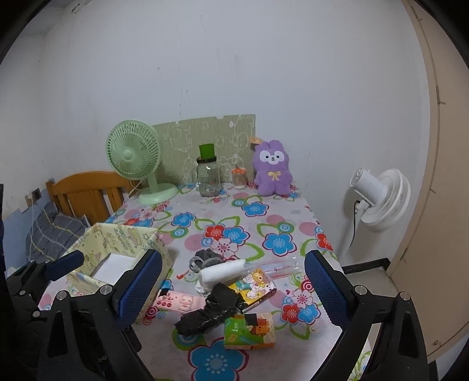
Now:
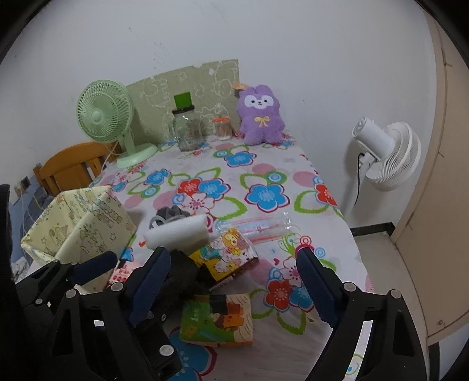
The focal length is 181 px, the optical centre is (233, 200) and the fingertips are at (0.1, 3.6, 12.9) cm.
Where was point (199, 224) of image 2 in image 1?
[240, 266]
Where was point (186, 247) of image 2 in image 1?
[226, 281]
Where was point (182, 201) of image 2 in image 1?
[210, 244]
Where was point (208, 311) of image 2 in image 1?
[245, 324]
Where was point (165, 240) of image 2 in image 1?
[217, 277]
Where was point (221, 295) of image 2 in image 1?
[253, 314]
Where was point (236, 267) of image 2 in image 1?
[262, 295]
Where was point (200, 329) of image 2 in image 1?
[239, 336]
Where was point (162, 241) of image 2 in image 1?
[216, 277]
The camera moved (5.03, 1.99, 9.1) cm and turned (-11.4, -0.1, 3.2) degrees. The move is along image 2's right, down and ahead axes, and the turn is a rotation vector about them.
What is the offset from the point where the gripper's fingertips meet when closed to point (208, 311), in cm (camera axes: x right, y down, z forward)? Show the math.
Same point in image 1: (245, 324)
Lens distortion: too large to triangulate
Depth ≈ 15.4 cm
Right of the camera ≈ -2.4 cm
Down from the camera ≈ 11.0 cm
From the fingertips = (right, down, depth) − fingertips = (-2.4, 11.0, 15.4) − (0.1, 3.6, 12.9) = (-2.5, 7.4, 2.5) cm
Between the fingers? no
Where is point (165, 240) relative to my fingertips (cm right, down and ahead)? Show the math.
Same point in image 1: (217, 277)
Lens distortion: too large to triangulate
Depth ≈ 17.3 cm
Right of the camera ≈ -7.0 cm
Down from the camera ≈ 4.1 cm
From the fingertips = (right, down, depth) − fingertips = (-7.0, 4.1, 17.3) − (0.1, 3.6, 12.9) = (-7.1, 0.5, 4.4) cm
Between the fingers? no
